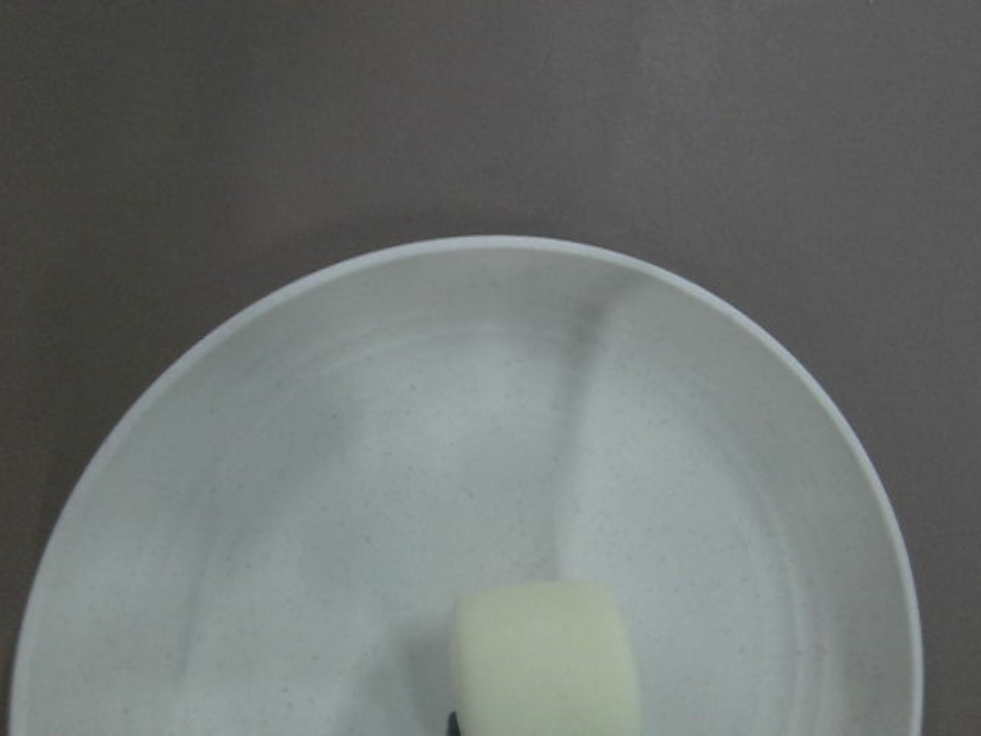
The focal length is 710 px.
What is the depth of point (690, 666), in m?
0.194
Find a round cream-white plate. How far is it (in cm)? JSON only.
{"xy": [307, 459], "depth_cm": 18.2}
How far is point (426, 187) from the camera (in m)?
0.193
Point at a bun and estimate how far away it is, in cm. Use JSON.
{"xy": [544, 664], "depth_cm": 12.1}
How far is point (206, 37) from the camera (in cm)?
18.6
